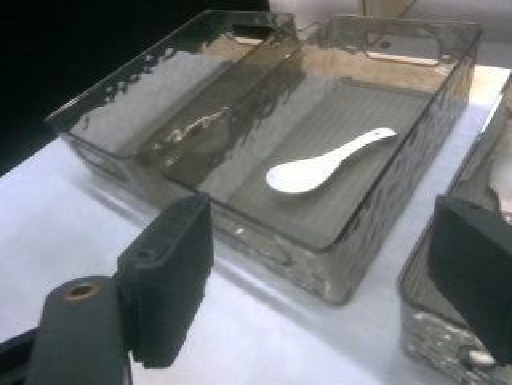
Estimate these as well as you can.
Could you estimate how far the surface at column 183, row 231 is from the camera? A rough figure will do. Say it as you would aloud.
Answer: eight centimetres
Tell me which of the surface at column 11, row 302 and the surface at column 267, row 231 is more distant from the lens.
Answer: the surface at column 11, row 302
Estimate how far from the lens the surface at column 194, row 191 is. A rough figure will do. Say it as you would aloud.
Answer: twenty-four centimetres
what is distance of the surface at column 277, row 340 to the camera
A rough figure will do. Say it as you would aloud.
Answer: twenty-four centimetres
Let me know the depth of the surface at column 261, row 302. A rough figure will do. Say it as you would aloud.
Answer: twenty-six centimetres
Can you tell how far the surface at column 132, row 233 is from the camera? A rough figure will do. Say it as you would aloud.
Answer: thirty-five centimetres
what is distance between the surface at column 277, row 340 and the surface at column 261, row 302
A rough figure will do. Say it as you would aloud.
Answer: three centimetres
